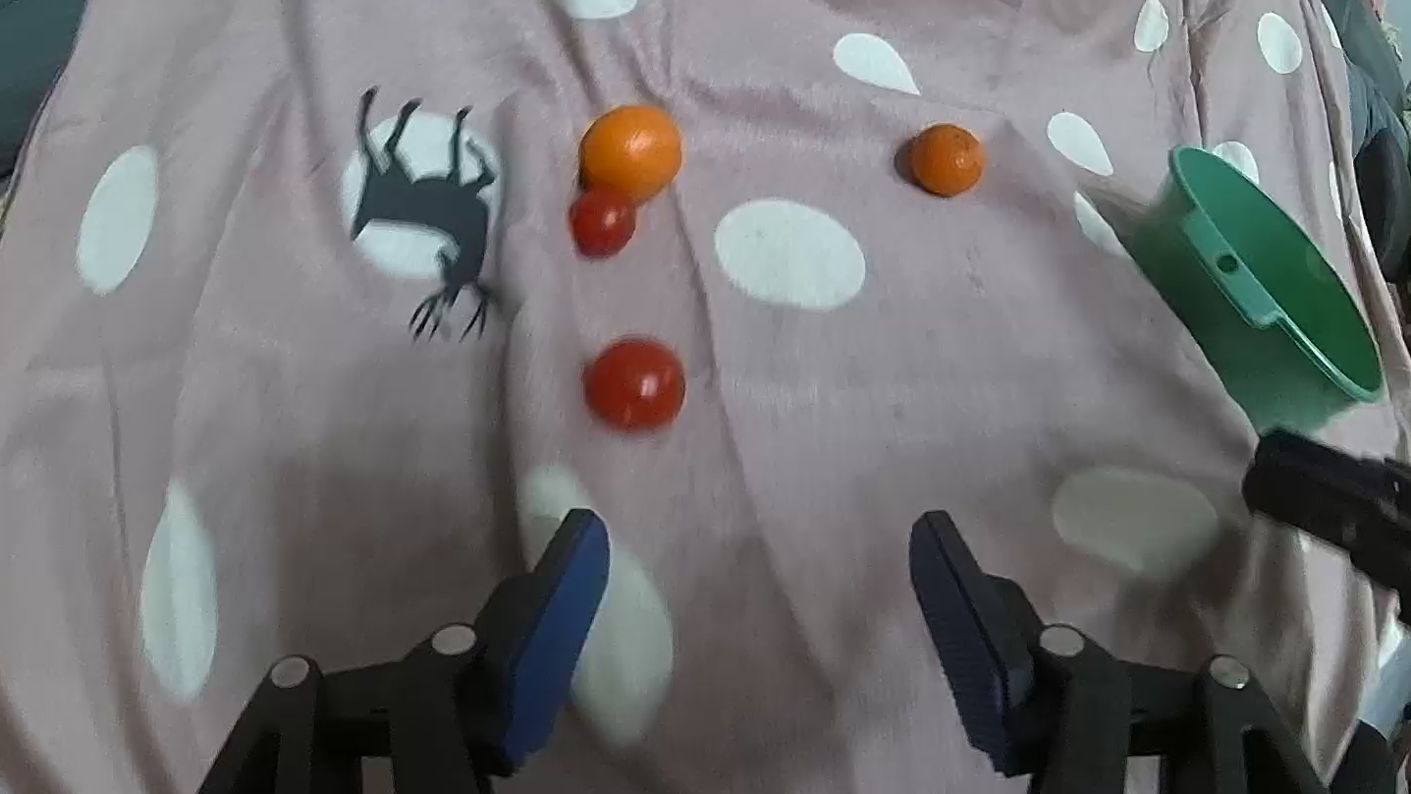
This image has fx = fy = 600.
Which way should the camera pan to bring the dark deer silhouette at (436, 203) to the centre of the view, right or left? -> left
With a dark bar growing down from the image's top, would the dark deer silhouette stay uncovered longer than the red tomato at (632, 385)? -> no
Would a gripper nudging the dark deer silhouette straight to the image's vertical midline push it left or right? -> right
